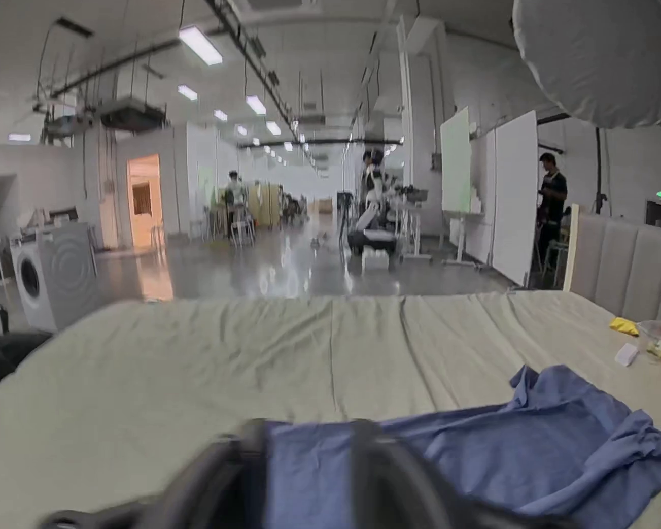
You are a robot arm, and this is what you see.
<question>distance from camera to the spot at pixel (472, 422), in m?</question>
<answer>0.37 m or so.</answer>
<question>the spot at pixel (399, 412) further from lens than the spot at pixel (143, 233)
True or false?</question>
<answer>false</answer>
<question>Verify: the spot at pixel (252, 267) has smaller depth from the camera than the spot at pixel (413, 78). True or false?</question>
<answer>true</answer>
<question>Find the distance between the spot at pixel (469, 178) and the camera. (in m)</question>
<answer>The spot at pixel (469, 178) sits about 3.50 m away.</answer>
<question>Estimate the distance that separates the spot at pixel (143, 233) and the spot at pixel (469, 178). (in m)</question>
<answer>Roughly 7.13 m in a straight line.</answer>
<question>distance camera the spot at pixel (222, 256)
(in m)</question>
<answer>Approximately 4.68 m.</answer>
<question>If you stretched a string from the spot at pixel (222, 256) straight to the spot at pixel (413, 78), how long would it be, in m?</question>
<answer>It's about 5.24 m.</answer>
